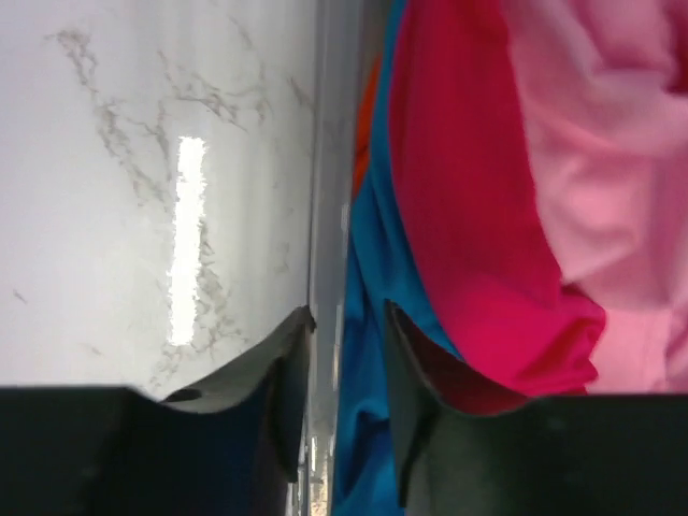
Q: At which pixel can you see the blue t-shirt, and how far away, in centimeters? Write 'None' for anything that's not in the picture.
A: [371, 247], 18 cm
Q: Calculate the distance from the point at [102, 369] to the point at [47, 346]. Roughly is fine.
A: Straight line: 3 cm.
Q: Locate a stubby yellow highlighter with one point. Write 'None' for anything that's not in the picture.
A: None
